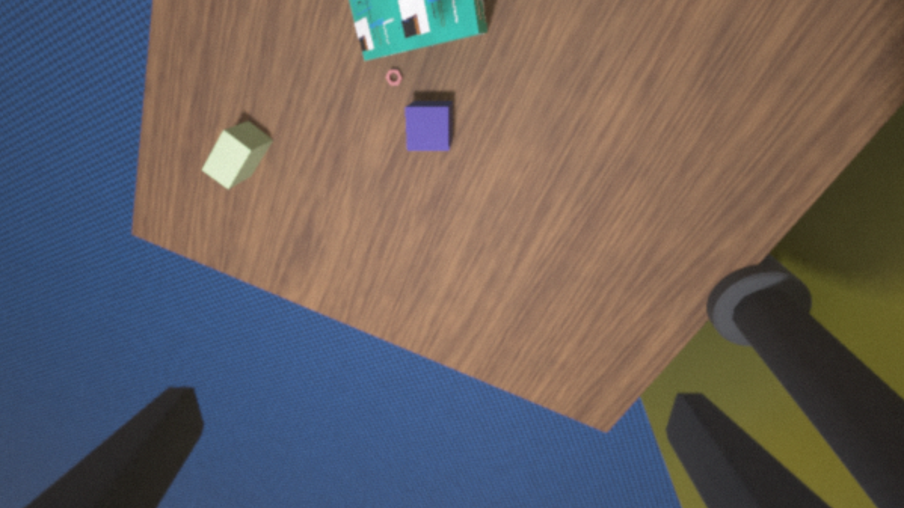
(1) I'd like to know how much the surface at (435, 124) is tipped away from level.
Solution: 0 deg
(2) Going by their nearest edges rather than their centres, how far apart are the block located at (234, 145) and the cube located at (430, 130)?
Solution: 146 mm
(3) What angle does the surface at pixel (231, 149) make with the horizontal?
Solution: 1 deg
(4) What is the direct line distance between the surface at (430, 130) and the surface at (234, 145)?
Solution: 184 mm
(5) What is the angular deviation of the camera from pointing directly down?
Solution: 27 deg
